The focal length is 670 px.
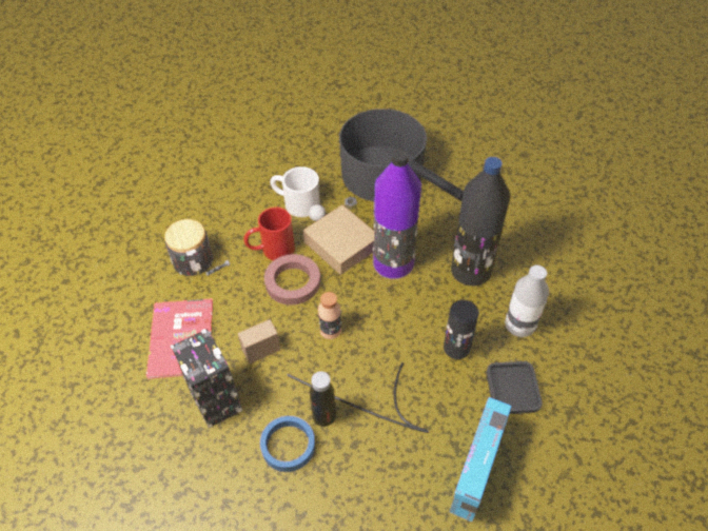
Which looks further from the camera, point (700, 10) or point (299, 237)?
point (700, 10)

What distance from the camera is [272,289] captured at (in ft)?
4.544

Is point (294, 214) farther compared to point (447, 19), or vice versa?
point (447, 19)

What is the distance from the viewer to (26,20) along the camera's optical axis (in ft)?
6.735

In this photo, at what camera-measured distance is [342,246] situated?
1.433 meters

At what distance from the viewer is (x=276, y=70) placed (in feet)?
6.196

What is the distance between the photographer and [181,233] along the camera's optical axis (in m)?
1.388

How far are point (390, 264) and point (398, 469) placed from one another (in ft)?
1.378

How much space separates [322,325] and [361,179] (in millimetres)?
389

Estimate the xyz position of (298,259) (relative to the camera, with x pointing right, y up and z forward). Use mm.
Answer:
(-118, 12, 1433)

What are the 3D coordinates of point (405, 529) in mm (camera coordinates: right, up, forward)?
(84, -435, 1107)

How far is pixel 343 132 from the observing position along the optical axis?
1.574 metres

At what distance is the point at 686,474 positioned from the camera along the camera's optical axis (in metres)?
1.160

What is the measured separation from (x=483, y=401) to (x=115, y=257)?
0.838 m

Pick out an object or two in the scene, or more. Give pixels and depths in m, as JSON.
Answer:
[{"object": "jar", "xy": [189, 248], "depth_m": 1.367}, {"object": "tray", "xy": [514, 386], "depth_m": 1.265}, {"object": "bottle", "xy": [396, 218], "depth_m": 1.280}]

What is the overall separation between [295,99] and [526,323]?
900mm

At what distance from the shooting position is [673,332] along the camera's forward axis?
1.340 m
